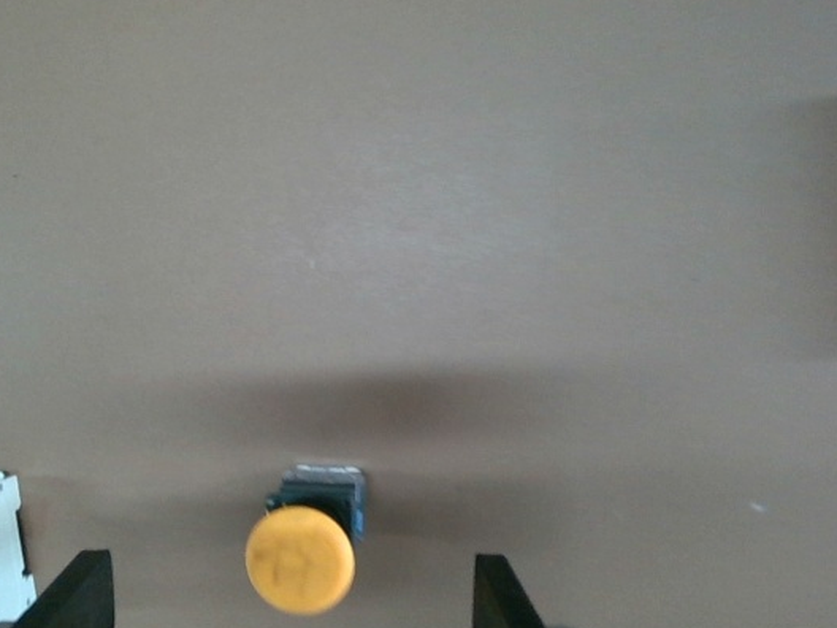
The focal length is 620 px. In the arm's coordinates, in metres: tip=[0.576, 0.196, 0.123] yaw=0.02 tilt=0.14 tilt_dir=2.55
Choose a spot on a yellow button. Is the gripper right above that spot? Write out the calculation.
Yellow button: pixel (298, 554)
Going straight down, the gripper lands at: (345, 464)
Error right in the picture ≈ -0.009 m
Error up in the picture ≈ -0.016 m
Picture right, in the arm's axes = (cos(yaw), sin(yaw)) = (cos(0.02), sin(0.02)) = (1.000, 0.020)
Picture up, in the arm's axes = (-sin(yaw), cos(yaw)) = (-0.020, 1.000)
Move = error right × picture right + error up × picture up = -0.009 × (1.000, 0.020) + (-0.016) × (-0.020, 1.000) = (-0.009, -0.016) m
Goal = tip + move = (0.576, 0.196) + (-0.009, -0.016) = (0.567, 0.180) m
Distance to move = √((-0.009)² + (-0.016)²) = 0.018 m
Lined up (within 0.02 m)? 0.018 < 0.02, so yes
